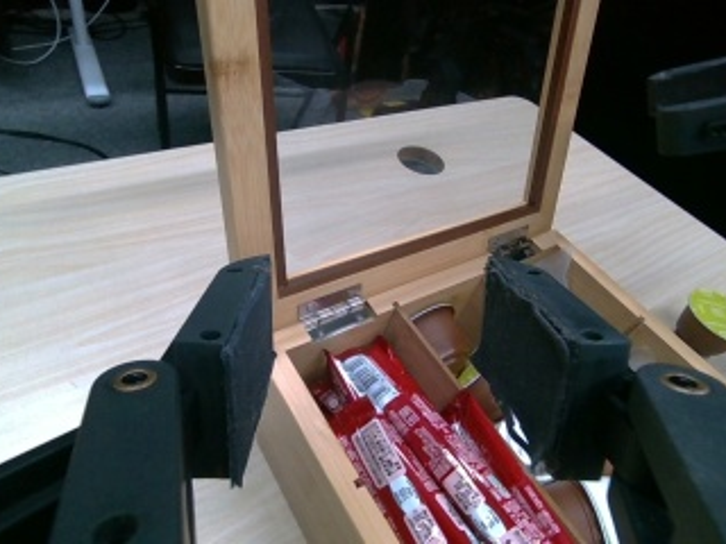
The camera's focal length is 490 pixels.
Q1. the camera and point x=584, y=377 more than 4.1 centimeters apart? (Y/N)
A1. Y

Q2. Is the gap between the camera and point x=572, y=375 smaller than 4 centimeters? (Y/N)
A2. N

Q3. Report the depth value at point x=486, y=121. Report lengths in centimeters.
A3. Estimated at 28.1 centimeters.

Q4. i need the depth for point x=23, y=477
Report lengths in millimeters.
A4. That's 58 millimeters.

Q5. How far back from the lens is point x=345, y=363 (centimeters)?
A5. Point x=345, y=363 sits about 25.1 centimeters away.

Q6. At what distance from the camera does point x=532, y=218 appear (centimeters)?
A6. The depth is 32.9 centimeters.

